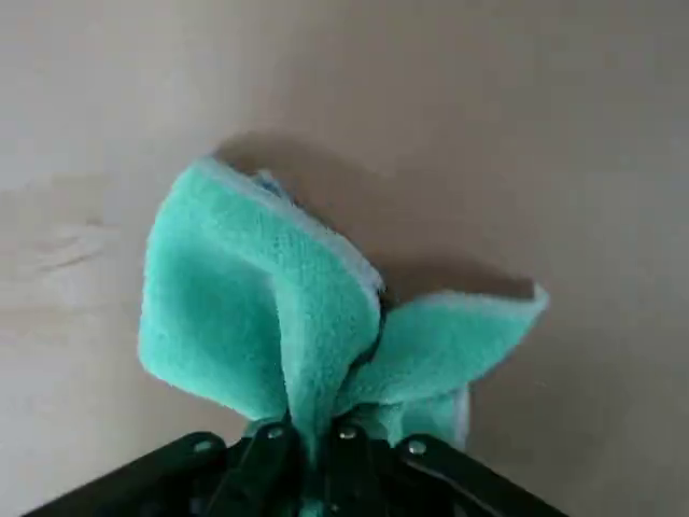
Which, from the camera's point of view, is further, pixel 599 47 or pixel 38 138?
pixel 38 138

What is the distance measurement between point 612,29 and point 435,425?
0.132 m

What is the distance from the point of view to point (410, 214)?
0.468 ft

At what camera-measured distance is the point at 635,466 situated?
0.177 meters

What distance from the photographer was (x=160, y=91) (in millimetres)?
137

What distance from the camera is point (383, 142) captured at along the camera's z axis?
0.438ft

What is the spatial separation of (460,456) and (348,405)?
0.040m

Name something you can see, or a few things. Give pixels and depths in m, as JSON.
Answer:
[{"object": "bright green cloth", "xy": [236, 312], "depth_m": 0.136}]

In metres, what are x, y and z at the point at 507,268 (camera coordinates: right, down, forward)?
(0.056, 0.001, 0.146)

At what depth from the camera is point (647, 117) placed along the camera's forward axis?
4.68 inches

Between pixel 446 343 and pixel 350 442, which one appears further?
pixel 446 343

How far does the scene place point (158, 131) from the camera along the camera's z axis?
0.143 m

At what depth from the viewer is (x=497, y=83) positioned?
121 mm

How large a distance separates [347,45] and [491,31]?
1.61 inches

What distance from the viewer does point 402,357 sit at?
13.4 centimetres

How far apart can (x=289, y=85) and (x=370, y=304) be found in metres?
0.073

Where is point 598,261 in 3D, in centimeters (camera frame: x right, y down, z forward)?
(8.5, -0.1, 14.0)

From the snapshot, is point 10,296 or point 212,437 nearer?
point 212,437
